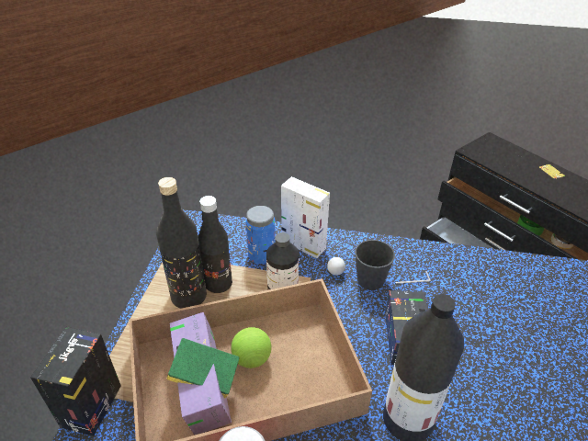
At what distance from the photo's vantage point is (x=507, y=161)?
2.08 metres

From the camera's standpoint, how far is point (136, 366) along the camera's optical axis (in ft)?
2.97

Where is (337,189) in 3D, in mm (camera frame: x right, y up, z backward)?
(243, 171, -2860)

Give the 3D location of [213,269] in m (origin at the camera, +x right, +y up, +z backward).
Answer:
(-0.165, -0.101, -1.056)

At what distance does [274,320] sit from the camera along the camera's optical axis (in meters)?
1.05

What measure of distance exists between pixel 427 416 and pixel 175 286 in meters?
0.53

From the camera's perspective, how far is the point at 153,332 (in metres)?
0.99

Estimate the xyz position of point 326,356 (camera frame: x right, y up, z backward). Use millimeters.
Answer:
(63, -260, -984)

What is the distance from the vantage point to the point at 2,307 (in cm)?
221.3

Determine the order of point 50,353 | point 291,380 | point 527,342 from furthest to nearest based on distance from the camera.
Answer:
point 527,342 > point 291,380 > point 50,353

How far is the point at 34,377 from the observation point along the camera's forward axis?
2.534 feet

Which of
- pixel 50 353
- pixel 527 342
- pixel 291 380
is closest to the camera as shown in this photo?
pixel 50 353

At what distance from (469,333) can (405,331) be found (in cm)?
35.3

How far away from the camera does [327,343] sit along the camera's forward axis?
100.6 cm

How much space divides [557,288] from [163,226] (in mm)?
848

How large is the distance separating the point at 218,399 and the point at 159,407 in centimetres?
14.1

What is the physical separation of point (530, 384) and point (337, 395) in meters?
0.36

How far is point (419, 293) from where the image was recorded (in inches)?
40.18

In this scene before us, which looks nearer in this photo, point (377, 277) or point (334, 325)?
point (334, 325)

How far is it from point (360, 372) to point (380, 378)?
96 mm

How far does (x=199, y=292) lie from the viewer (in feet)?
3.48

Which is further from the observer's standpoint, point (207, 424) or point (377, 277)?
point (377, 277)
